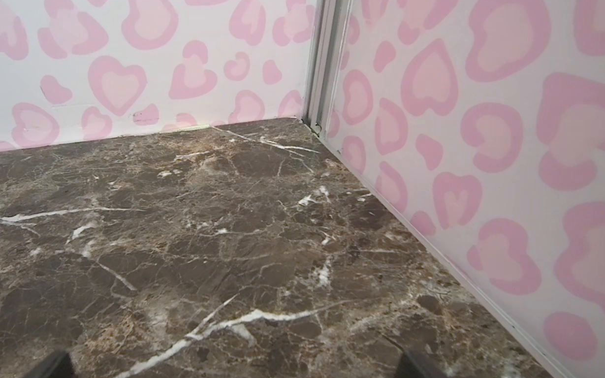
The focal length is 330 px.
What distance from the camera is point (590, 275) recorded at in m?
0.30

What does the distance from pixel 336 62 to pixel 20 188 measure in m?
0.43

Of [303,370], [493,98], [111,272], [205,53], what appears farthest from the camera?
[205,53]

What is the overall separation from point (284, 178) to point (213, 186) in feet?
0.26

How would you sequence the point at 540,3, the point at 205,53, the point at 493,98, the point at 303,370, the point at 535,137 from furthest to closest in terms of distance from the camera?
1. the point at 205,53
2. the point at 493,98
3. the point at 535,137
4. the point at 540,3
5. the point at 303,370

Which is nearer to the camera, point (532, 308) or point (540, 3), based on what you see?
point (540, 3)

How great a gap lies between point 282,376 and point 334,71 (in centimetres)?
40.7

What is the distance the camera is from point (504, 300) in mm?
355

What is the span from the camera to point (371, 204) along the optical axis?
0.36 meters

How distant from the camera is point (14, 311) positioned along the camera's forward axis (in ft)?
0.66

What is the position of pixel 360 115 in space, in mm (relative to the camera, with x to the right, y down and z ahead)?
(75, -97, 491)

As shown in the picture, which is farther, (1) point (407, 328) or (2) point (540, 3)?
(2) point (540, 3)

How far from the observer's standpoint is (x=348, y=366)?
22.5cm

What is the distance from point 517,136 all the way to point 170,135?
0.37 m

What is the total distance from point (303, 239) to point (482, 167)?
18.0cm

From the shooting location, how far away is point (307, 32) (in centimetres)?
49.1

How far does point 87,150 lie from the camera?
365 millimetres

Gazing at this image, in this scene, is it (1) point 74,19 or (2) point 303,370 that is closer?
(2) point 303,370

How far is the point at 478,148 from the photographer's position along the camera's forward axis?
353 mm

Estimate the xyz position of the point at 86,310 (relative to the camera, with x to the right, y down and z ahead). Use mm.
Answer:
(-155, 82, 213)

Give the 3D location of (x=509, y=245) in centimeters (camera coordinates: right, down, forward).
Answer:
(17.8, 4.7, 34.4)

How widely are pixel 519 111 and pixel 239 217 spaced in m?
0.25

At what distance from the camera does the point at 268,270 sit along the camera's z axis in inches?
10.77
